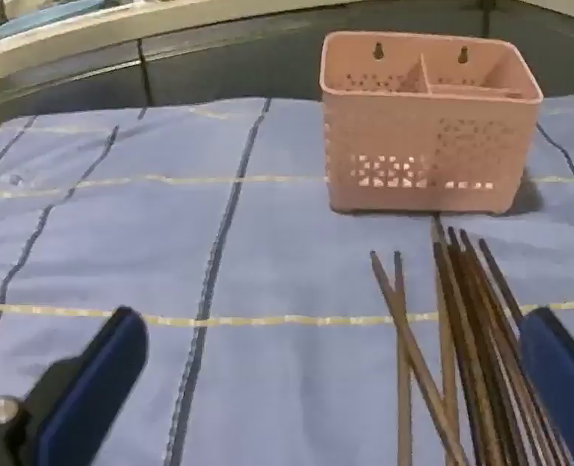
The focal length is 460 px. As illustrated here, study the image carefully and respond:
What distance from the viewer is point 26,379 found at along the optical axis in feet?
0.81

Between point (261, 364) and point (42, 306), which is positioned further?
point (42, 306)

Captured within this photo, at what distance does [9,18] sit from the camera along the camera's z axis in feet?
2.68

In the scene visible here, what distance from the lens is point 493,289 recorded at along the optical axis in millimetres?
283

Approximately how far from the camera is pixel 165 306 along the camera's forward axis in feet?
0.96

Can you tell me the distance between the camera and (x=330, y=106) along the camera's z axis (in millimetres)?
302

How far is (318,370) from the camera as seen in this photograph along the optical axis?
9.86 inches

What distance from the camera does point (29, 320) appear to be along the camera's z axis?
0.922 ft

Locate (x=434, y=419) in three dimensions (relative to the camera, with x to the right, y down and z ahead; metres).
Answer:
(0.076, 0.101, 0.221)

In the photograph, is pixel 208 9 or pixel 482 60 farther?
pixel 208 9

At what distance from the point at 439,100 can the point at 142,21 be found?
52.4 centimetres

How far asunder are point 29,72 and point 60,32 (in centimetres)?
7.7

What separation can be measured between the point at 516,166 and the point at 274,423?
0.25 metres

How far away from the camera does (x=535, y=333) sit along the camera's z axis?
3.60 inches

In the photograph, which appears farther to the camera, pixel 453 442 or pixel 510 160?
pixel 510 160

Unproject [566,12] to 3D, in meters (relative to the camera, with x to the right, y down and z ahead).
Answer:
(0.528, -0.414, 0.675)

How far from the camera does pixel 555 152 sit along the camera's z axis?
41.2 cm

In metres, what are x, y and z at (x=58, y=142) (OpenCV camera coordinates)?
(-0.271, -0.100, 0.482)

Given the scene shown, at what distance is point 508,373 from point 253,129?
13.84 inches

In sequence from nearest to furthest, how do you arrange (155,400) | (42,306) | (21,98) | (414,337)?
(155,400)
(414,337)
(42,306)
(21,98)

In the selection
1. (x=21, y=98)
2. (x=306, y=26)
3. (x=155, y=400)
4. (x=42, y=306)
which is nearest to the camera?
(x=155, y=400)

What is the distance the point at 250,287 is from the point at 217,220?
0.08 metres

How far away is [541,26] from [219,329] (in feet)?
2.85
